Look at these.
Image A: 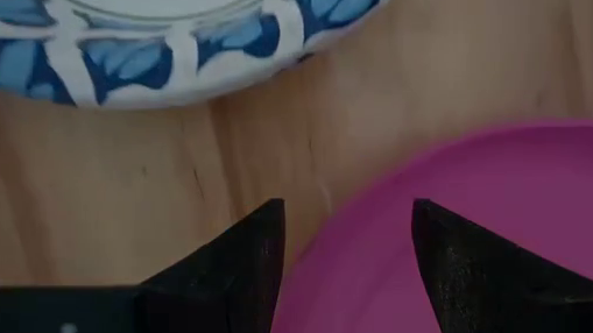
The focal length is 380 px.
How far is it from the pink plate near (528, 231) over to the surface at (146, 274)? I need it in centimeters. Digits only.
14.3
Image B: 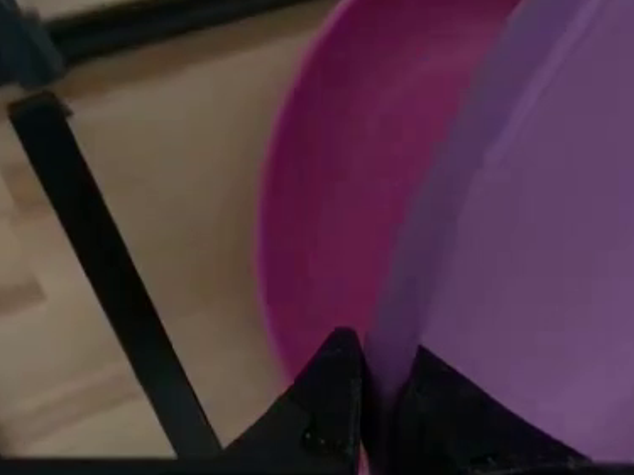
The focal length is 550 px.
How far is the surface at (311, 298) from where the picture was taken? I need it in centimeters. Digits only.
15.9
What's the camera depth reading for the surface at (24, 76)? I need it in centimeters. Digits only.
25.3
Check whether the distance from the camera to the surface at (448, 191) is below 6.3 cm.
No
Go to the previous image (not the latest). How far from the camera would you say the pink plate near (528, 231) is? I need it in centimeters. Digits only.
13.9
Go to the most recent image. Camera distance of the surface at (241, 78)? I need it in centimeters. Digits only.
31.0
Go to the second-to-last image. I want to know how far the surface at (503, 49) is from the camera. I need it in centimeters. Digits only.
13.6
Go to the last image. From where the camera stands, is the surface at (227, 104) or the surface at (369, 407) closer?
surface at (369, 407)
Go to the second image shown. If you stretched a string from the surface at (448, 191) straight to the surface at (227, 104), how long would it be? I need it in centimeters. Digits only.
24.9
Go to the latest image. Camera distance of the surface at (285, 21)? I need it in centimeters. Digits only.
31.4
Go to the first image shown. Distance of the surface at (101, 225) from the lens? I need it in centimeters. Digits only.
13.9
